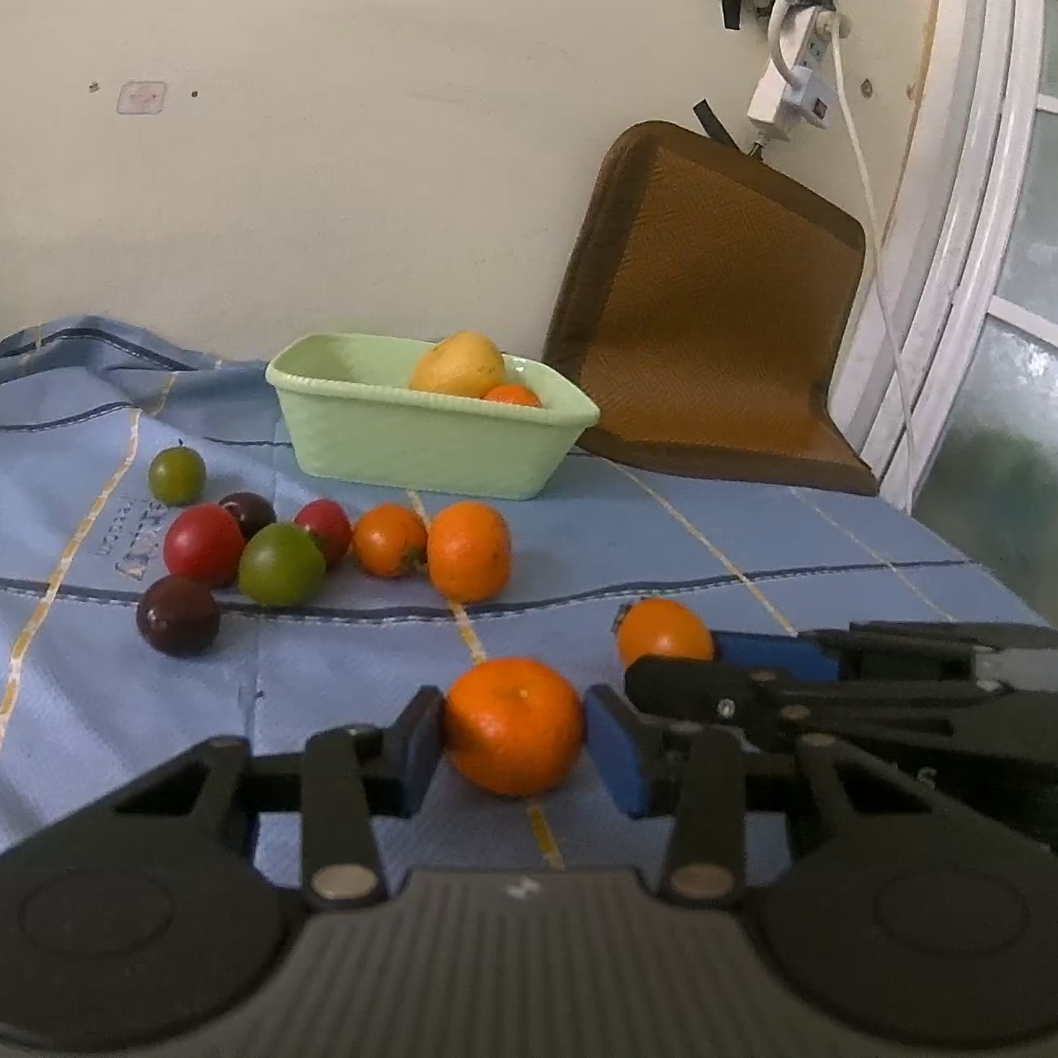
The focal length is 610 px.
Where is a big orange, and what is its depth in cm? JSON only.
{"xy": [514, 729], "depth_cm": 14.1}
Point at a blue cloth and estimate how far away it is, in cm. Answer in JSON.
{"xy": [89, 681], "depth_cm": 14.8}
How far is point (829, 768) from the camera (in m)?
0.08
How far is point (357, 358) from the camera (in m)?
0.41
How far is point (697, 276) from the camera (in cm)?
48.5
